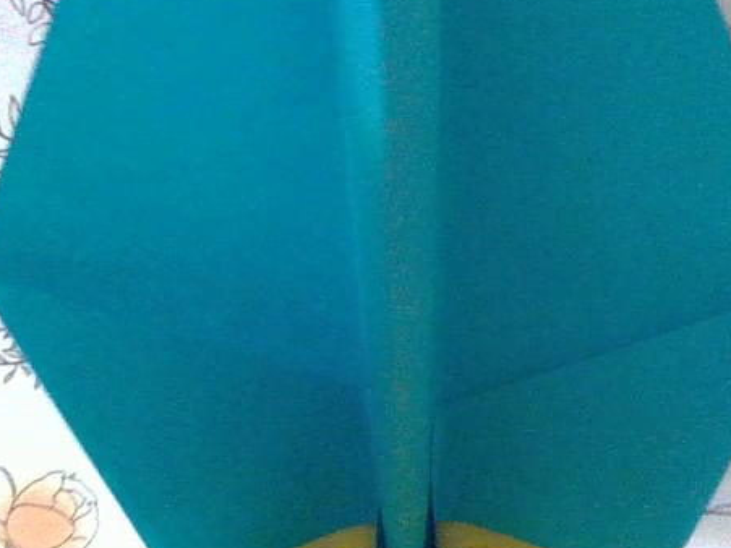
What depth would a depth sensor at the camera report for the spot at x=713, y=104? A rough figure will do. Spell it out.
eighty-eight millimetres
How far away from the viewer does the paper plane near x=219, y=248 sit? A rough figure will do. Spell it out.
ninety-three millimetres
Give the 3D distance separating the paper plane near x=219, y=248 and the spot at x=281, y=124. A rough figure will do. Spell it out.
twenty millimetres
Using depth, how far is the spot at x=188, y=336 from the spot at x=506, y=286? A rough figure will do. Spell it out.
forty-six millimetres
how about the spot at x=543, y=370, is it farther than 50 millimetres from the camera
yes
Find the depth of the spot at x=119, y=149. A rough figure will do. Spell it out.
ninety-three millimetres
